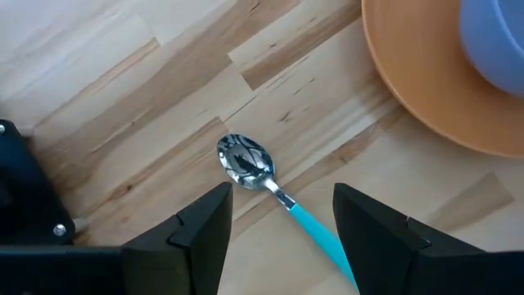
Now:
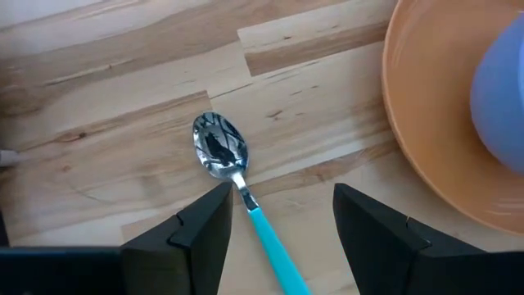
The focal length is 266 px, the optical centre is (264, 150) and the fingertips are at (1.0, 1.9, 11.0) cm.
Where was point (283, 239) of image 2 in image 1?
[327, 224]
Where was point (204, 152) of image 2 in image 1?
[235, 171]
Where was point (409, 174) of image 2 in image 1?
[425, 132]
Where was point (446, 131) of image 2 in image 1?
[447, 79]
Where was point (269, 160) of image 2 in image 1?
[293, 158]
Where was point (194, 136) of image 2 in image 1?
[221, 159]
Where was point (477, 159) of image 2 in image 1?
[483, 96]
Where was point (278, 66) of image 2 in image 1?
[274, 73]
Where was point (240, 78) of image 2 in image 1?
[243, 95]
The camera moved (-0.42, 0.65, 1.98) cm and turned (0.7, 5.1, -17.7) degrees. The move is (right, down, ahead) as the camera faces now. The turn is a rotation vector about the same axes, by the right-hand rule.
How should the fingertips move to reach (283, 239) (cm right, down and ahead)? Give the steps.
Same point in image 1: (327, 224)
Lens distortion: small
With the camera's turn undone = (327, 224) rotated by (-0.7, -5.1, 17.7) degrees = (277, 238)
Shift in x = 277 - 283 = -6 px, too small to triangulate
Estimated depth ≈ 22.0 cm
Right of the camera = (x - centre x) · depth / focal length = (283 - 264) · 22.0 / 266 = 1.6 cm
Down from the camera = (y - centre y) · depth / focal length = (239 - 150) · 22.0 / 266 = 7.4 cm
Offset = (right, down, depth) - fingertips = (1.6, 7.4, 22.0) - (1.0, 1.9, 11.0) = (0.6, 5.5, 11.0) cm
Between the fingers? no
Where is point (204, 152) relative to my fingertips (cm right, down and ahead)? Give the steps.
Same point in image 1: (235, 171)
Lens distortion: small
With the camera's turn undone = (235, 171) rotated by (-0.7, -5.1, 17.7) degrees = (205, 161)
Shift in y = 161 - 152 = 9 px, too small to triangulate
Estimated depth ≈ 20.4 cm
Right of the camera = (x - centre x) · depth / focal length = (204 - 264) · 20.4 / 266 = -4.6 cm
Down from the camera = (y - centre y) · depth / focal length = (152 - 150) · 20.4 / 266 = 0.2 cm
Offset = (right, down, depth) - fingertips = (-4.6, 0.2, 20.4) - (1.0, 1.9, 11.0) = (-5.6, -1.7, 9.4) cm
Between the fingers? no
